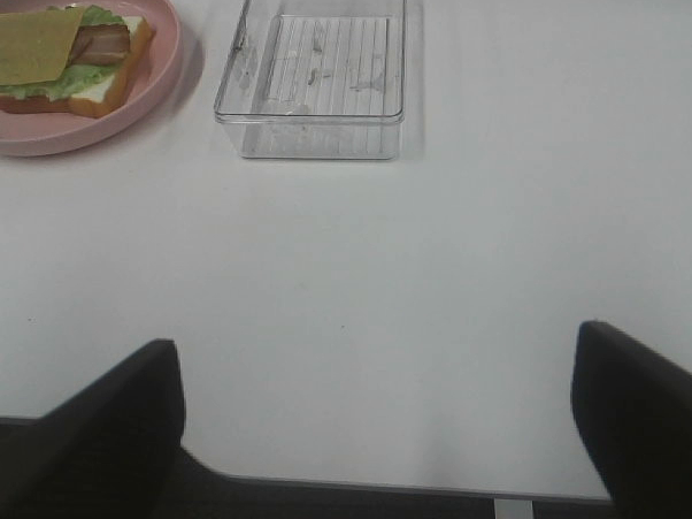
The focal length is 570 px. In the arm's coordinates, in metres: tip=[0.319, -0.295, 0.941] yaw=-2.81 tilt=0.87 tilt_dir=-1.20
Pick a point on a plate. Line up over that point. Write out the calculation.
Plate: at (47, 132)
Spot straight below the gripper: (374, 473)
Gap right in the image ~ -0.249 m
Gap up in the image ~ 0.247 m
Image right, in the arm's axes = (cos(yaw), sin(yaw)) = (cos(-2.81), sin(-2.81)) = (-0.946, -0.326)
Image up, in the arm's axes = (-sin(yaw), cos(yaw)) = (0.326, -0.946)
Move = gap right * image right + gap up * image up = -0.249 * (-0.946, -0.326) + 0.247 * (0.326, -0.946) = (0.316, -0.152) m
Goal = tip + move = (0.319, -0.295) + (0.316, -0.152) = (0.635, -0.447) m
Length of the move = sqrt(0.316**2 + (-0.152)**2) = 0.351 m
Lined up to begin with (within 0.02 m)? 0.351 >= 0.02, so no
